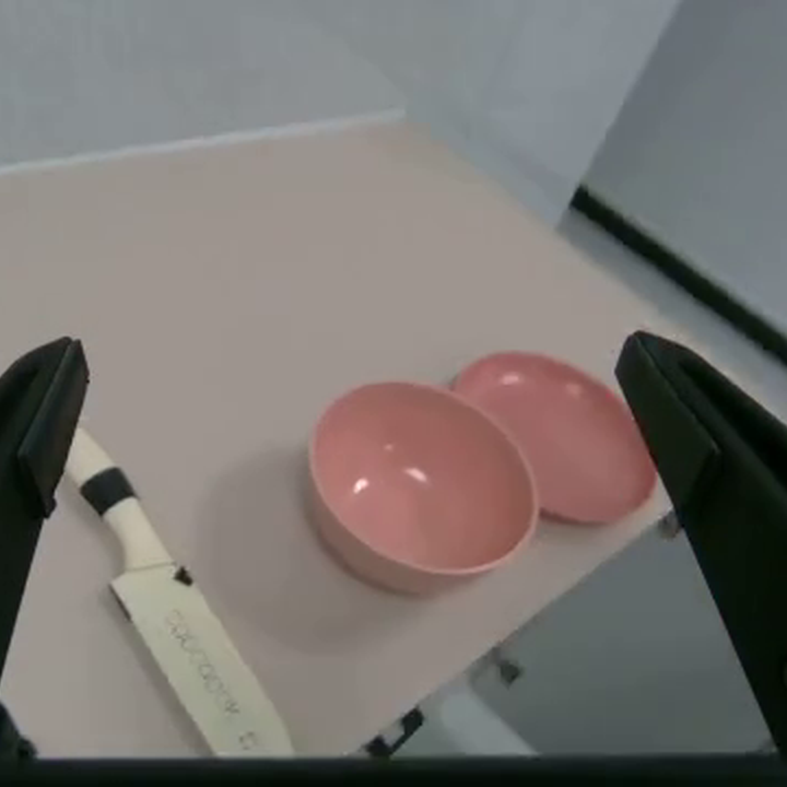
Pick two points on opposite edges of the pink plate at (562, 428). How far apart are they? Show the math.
True size ≈ 16.8 cm
Opposite edges: (506, 353), (628, 515)
Size in the image = √((628 − 506)² + (515 − 353)²) = 203 px
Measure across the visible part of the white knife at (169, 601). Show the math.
True size ≈ 4.1 cm
Opposite edges: (133, 624), (194, 586)
Size in the image = √((194 − 133)² + (624 − 586)²) = 72 px
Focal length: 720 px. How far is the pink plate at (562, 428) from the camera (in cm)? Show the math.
Distance from the camera = focal length × true size / size in the image = 720 × 16.8 / 203 = 59.6 cm
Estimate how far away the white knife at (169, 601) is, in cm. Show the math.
Distance from the camera = focal length × true size / size in the image = 720 × 4.1 / 72 = 41.0 cm
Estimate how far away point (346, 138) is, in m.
0.879
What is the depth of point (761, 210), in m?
1.861
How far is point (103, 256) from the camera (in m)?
0.629
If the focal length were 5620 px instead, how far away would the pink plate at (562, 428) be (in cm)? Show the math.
Distance from the camera = focal length × true size / size in the image = 5620 × 16.8 / 203 = 465.1 cm
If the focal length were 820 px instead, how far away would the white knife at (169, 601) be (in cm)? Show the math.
Distance from the camera = focal length × true size / size in the image = 820 × 4.1 / 72 = 46.7 cm
